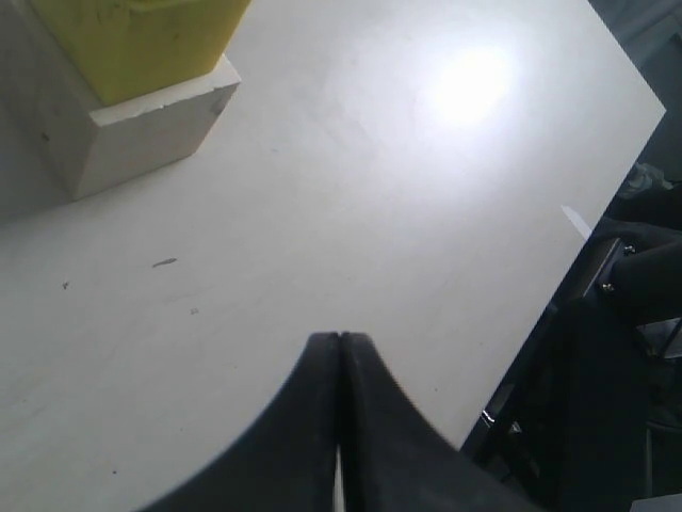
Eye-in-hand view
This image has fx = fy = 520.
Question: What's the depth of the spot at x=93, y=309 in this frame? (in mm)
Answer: 270 mm

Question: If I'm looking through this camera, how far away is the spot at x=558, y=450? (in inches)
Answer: 16.5 in

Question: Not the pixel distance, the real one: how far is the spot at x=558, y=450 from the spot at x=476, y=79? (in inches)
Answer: 13.9 in

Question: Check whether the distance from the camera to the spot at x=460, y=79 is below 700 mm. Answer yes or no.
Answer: yes

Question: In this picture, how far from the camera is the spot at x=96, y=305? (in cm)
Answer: 27.2 cm

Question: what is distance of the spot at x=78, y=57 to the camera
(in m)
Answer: 0.221 m

